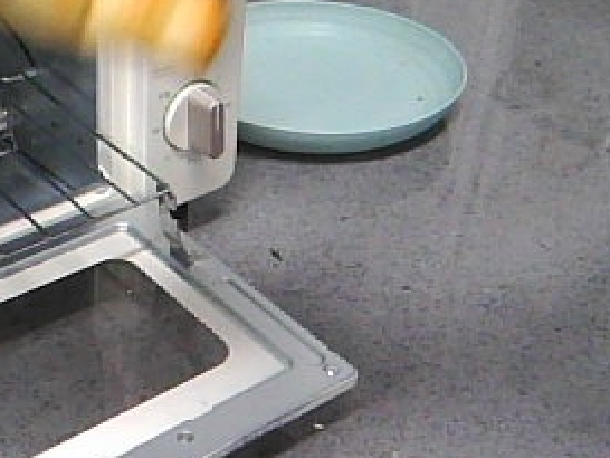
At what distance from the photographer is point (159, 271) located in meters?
0.509

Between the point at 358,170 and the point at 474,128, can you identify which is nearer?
the point at 358,170

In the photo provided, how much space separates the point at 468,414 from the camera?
0.496m

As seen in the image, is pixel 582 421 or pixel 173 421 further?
pixel 582 421

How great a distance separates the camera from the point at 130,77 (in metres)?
0.517

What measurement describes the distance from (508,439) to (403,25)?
1.306 ft

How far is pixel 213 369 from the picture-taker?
457 millimetres

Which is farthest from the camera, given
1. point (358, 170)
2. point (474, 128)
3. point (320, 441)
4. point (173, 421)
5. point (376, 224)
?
point (474, 128)

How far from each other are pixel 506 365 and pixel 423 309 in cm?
5.3

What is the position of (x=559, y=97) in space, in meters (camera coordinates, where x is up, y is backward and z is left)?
(0.086, -0.765, -0.166)

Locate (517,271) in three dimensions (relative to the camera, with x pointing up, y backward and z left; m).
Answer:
(-0.023, -0.593, -0.110)

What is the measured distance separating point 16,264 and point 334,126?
27.0 cm

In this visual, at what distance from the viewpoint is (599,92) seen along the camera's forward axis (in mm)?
775

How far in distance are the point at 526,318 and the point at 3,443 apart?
0.263 m

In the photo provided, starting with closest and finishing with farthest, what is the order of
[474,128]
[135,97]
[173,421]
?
[173,421], [135,97], [474,128]

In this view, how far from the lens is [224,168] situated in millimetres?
589

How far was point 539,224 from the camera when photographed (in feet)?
2.073

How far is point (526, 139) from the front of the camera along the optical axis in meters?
0.712

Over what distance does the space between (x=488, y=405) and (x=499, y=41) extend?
403mm

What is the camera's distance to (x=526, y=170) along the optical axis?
680mm

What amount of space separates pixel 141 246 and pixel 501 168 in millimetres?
255

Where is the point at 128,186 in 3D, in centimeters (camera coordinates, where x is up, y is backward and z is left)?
(2.2, -54.9, 8.9)

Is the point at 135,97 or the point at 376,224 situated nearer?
the point at 135,97
